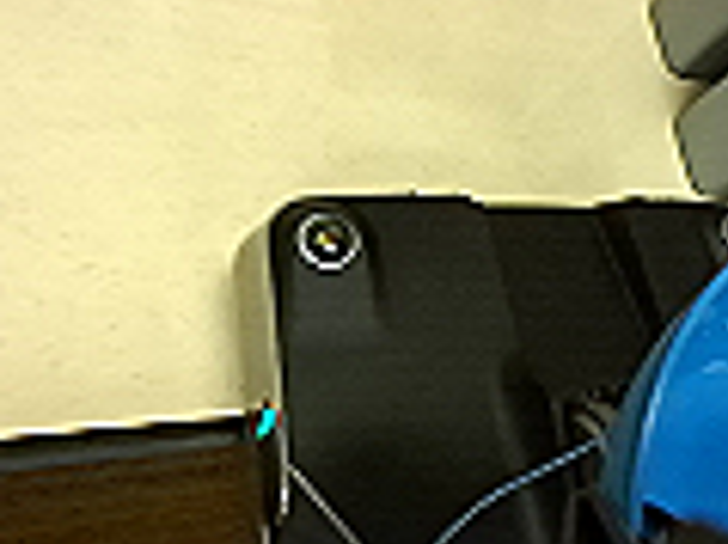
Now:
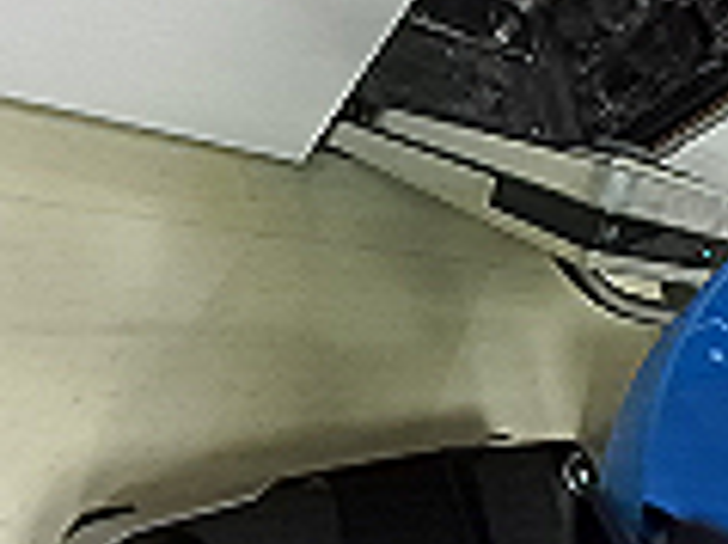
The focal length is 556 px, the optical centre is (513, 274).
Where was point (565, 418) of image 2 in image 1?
hidden
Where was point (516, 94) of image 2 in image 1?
out of view
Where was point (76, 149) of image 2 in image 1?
out of view
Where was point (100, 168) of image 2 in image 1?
out of view
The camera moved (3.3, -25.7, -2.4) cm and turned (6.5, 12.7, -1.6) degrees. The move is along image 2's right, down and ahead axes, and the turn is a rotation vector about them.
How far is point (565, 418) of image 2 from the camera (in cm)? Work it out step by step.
In image 1: hidden, so can't triangulate
Depth by eye ≈ 123.8 cm
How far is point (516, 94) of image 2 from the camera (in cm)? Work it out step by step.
In image 1: out of view, so can't triangulate
Depth by eye ≈ 130.6 cm
